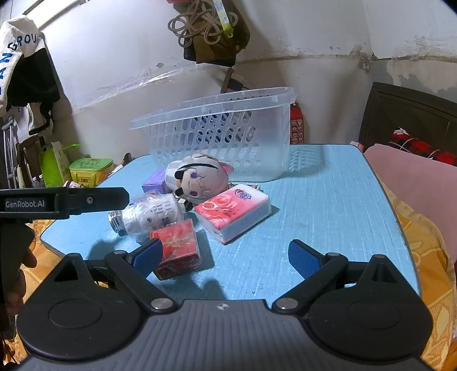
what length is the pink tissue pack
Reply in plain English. Estimated 80 millimeters.
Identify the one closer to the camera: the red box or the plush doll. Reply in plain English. The red box is in front.
